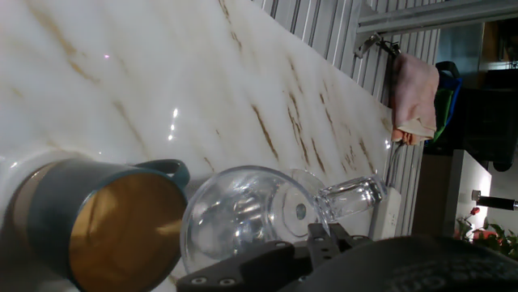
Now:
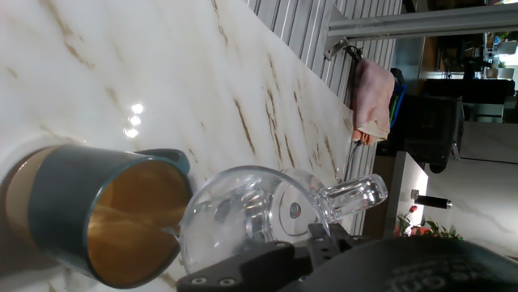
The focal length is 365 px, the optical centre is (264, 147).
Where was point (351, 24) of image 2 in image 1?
[382, 18]
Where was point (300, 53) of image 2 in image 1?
[326, 52]
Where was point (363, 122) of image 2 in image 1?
[403, 121]
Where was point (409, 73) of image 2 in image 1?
[466, 65]
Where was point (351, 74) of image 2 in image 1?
[388, 70]
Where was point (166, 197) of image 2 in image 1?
[163, 208]
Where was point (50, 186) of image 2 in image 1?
[44, 201]
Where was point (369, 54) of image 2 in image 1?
[409, 48]
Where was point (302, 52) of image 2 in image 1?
[328, 51]
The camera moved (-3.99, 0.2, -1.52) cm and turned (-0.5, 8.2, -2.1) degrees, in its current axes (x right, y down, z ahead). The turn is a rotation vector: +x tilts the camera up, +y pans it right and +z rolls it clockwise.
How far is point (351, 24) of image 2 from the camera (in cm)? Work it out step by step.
Same point in image 1: (382, 18)
Lens distortion: small
Without the rotation = (382, 18) rotated by (0.5, -8.2, 2.1) degrees = (331, 22)
Parallax in x = 331 - 351 = -20 px
Pixels from centre = 331 - 264 = 67 px
Depth = (focal length · move right - pixels from centre · move ahead) / parallax = (365 · (-3.99) - 67 · (-1.52)) / (-20) = (-1456.35 - (-101.84)) / (-20) = -1354.51 / (-20) = 67.7 cm
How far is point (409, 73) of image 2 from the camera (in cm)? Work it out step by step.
Same point in image 1: (466, 65)
Lens distortion: small
Without the rotation = (466, 65) rotated by (0.5, -8.2, 2.1) degrees = (405, 73)
Parallax in x = 405 - 409 = -4 px, too small to triangulate
Depth ≈ 434.0 cm
